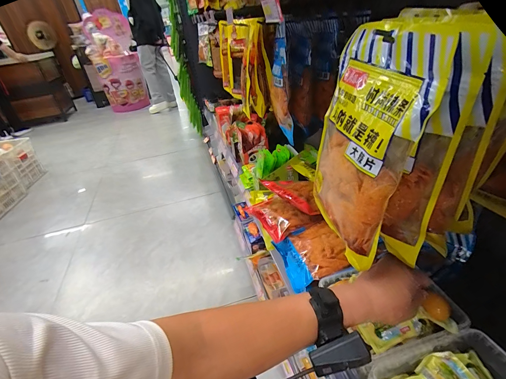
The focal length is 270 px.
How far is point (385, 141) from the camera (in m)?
0.365
